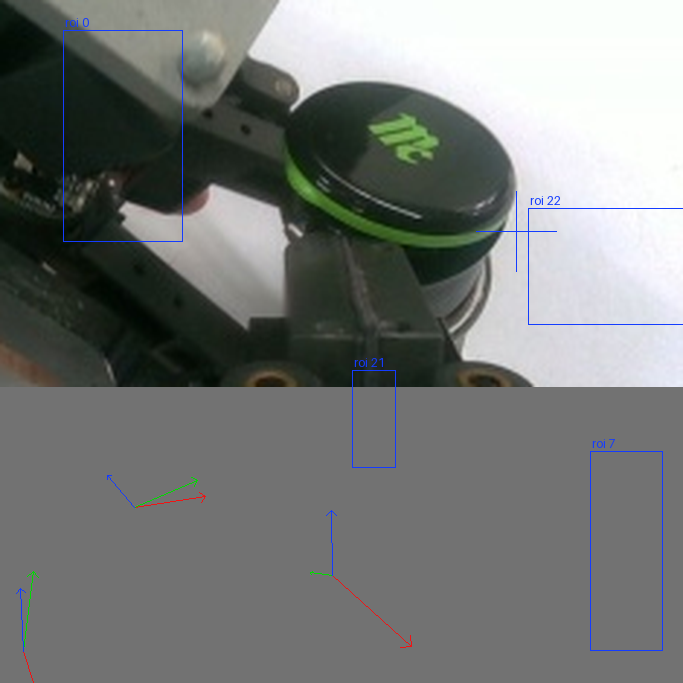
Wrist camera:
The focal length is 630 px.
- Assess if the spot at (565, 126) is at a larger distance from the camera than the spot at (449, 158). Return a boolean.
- True
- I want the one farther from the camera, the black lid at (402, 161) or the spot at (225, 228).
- The spot at (225, 228)
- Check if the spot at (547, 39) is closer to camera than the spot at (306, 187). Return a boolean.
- False
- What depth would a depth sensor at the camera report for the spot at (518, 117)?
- 266 millimeters
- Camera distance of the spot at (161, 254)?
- 233 millimeters
